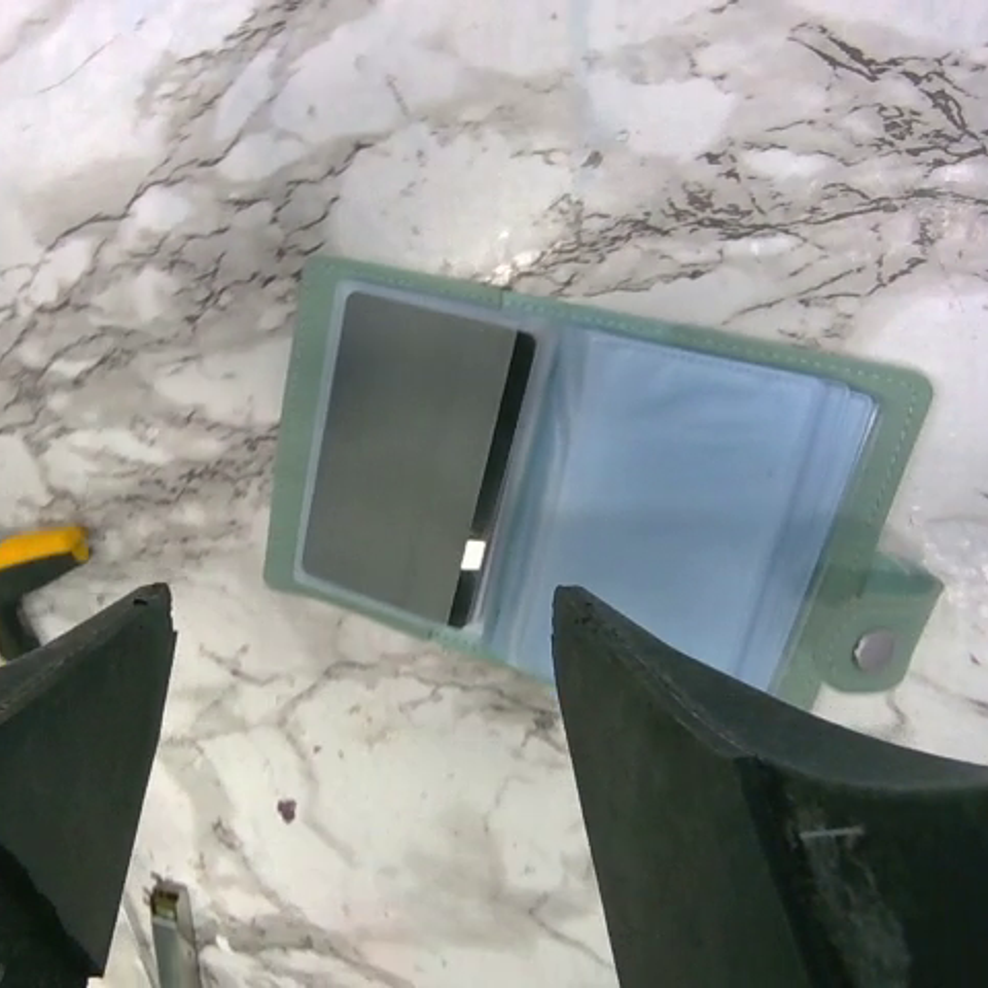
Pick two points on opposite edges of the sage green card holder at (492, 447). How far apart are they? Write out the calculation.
True span ≈ 16.4 cm
Opposite edges: (280, 435), (887, 556)
Span in the image = √((887 − 280)² + (556 − 435)²) = 619 px
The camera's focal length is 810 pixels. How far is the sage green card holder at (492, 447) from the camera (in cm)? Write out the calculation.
Distance = focal length × true span / span in the image = 810 × 16.4 / 619 = 21.5 cm
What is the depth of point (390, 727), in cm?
26.0
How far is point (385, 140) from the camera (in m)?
0.22
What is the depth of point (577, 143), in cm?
19.9
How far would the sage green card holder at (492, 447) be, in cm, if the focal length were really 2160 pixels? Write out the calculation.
Distance = focal length × true span / span in the image = 2160 × 16.4 / 619 = 57.2 cm
